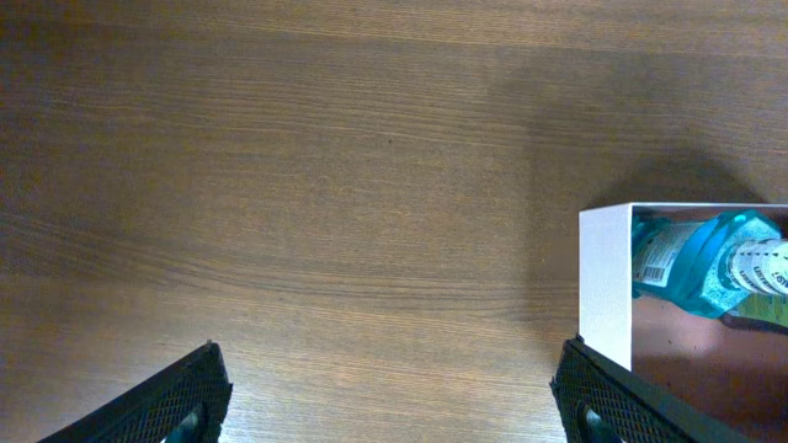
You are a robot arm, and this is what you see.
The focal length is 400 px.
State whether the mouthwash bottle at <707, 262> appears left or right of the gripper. right
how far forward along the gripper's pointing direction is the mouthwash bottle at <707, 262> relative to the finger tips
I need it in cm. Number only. 15.3
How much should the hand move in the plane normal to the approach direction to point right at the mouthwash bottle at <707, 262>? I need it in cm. 20.6 right / 6.6 down
